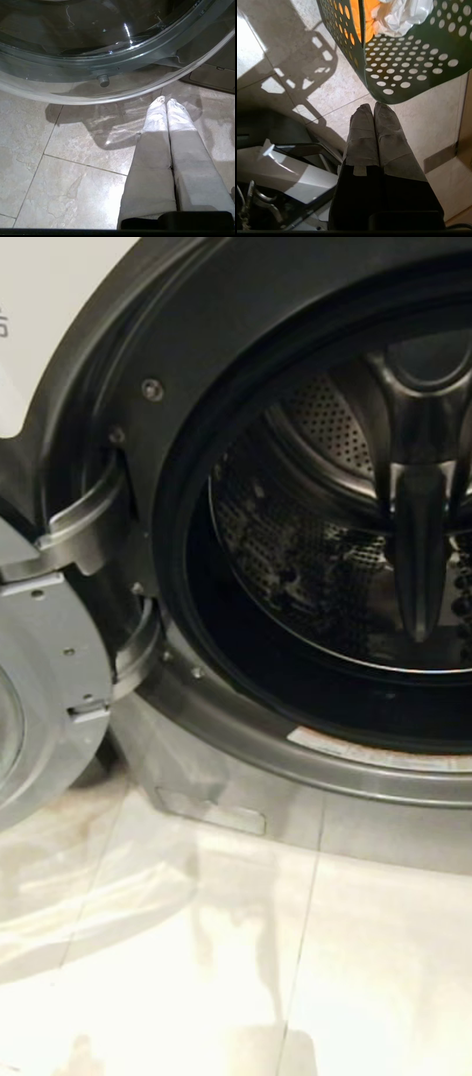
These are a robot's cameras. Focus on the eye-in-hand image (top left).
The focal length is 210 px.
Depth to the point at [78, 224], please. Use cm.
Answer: 66.5
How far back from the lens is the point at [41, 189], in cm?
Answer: 71.9
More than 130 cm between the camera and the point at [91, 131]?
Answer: no
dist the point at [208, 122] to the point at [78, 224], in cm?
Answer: 54.4
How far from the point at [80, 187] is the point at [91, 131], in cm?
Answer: 19.0
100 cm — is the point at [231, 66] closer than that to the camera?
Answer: yes
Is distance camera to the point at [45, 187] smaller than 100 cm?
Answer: yes
